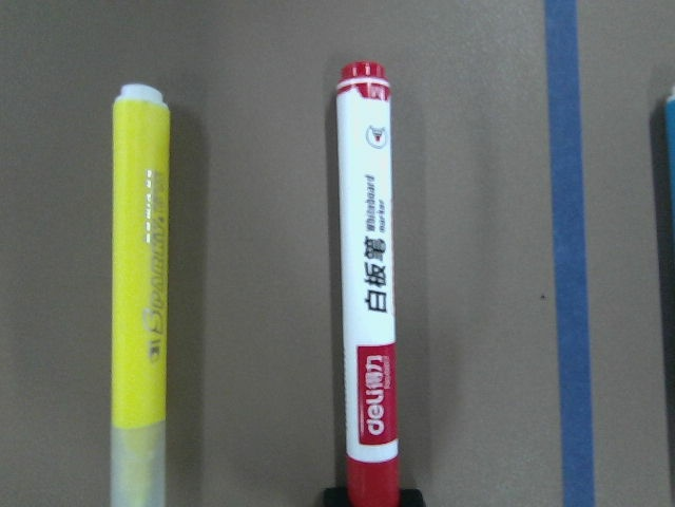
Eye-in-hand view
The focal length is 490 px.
(1) Give the depth of the point at (117, 185) relative to the camera.
Solution: It's about 140 millimeters away.
(2) Give the depth of the point at (624, 175) relative to the camera.
Solution: It's about 153 millimeters away.
(3) Give the depth of the point at (441, 167) relative to the camera.
Solution: It's about 153 millimeters away.
(4) Give the depth of the point at (430, 229) relative to the camera.
Solution: It's about 153 millimeters away.
(5) Give the depth of the point at (124, 239) relative to the camera.
Solution: It's about 140 millimeters away.
(6) Give the depth of the point at (368, 349) relative to the camera.
Solution: It's about 139 millimeters away.
(7) Can you tell how far the point at (645, 53) is from the camera?
Solution: About 152 millimeters.
